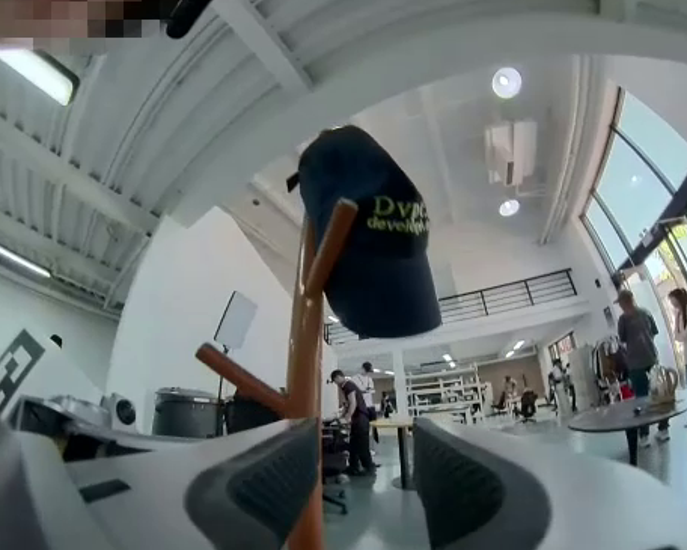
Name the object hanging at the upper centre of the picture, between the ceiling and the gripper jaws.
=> a baseball cap
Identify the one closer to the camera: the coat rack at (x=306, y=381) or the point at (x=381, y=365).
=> The coat rack at (x=306, y=381).
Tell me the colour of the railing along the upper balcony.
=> The balcony railing is black.
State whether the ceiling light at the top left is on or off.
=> on
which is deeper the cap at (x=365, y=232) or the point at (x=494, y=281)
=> The point at (x=494, y=281).
